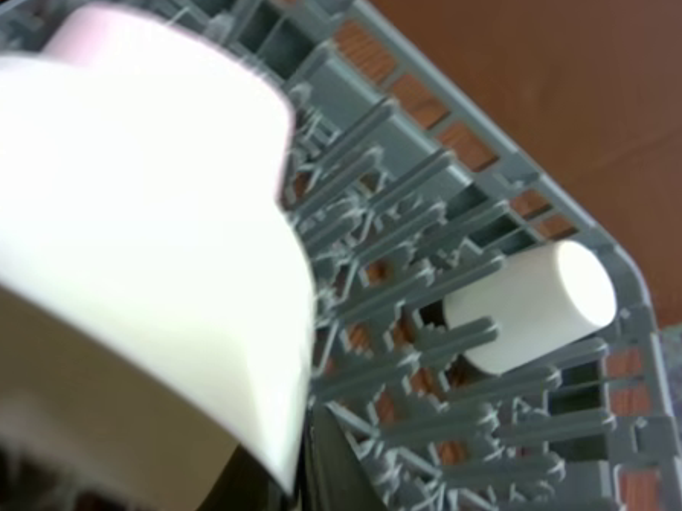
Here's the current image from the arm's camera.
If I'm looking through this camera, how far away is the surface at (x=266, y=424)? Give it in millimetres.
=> The camera is 74 millimetres from the surface at (x=266, y=424).
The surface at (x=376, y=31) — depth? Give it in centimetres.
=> The depth is 34.6 centimetres.
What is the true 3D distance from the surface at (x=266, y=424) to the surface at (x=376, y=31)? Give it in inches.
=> Around 12.9 inches, point to point.
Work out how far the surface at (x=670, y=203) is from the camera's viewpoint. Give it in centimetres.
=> 52.5 centimetres.
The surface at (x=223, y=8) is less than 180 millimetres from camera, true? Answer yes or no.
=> no
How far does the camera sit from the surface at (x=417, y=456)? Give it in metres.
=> Somewhere near 0.305 metres.
